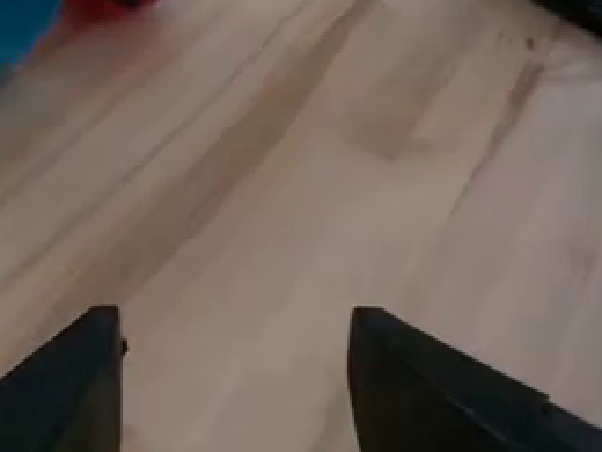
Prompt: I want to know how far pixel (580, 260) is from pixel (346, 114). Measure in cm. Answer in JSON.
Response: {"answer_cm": 17.3}

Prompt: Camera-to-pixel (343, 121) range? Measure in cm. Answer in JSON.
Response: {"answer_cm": 50.0}

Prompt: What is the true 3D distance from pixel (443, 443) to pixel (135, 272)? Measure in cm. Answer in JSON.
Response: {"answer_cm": 31.7}

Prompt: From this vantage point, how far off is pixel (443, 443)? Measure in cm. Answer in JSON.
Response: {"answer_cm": 8.2}

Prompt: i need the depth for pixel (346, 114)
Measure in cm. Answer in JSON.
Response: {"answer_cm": 50.5}

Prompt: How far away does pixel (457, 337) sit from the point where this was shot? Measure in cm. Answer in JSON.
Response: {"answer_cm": 43.3}

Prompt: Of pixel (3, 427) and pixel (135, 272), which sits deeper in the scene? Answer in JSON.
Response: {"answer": "pixel (135, 272)"}

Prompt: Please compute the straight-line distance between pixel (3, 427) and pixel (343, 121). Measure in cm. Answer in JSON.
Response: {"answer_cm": 44.5}

